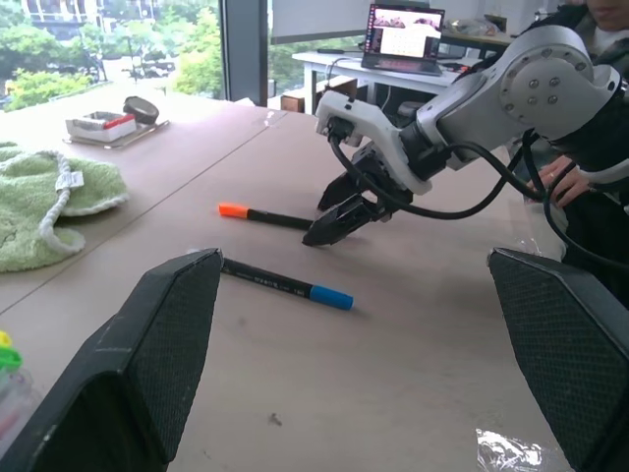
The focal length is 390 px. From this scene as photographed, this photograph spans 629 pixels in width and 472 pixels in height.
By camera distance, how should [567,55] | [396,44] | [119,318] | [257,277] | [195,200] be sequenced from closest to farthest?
[119,318]
[567,55]
[257,277]
[195,200]
[396,44]

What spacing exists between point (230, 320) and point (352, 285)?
0.102 metres

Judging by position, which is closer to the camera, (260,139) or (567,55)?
(567,55)

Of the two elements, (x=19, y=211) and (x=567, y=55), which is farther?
(x=19, y=211)

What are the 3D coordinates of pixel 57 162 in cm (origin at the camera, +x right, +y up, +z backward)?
(-27.2, 7.9, -40.5)

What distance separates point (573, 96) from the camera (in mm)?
252

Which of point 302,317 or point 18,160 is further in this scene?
point 18,160

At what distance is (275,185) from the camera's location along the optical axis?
469mm

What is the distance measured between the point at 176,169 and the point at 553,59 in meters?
0.414

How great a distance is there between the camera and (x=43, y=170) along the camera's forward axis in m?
0.396

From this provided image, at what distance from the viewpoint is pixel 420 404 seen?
0.765 feet

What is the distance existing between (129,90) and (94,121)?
0.278 meters

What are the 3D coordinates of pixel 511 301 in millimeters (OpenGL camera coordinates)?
(47, -15, -92)

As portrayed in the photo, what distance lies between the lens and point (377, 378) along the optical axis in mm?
247

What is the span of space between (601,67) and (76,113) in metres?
0.715

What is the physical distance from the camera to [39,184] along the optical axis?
1.220 feet

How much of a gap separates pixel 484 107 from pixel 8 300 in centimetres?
37.9

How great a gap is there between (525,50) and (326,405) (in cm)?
25.8

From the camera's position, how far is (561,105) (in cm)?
25.6

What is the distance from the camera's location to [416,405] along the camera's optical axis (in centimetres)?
23.2

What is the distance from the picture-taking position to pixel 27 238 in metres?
0.325

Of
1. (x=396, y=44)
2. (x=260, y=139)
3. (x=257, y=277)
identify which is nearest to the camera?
(x=257, y=277)

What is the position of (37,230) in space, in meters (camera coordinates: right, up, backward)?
(-0.240, 0.006, -0.330)
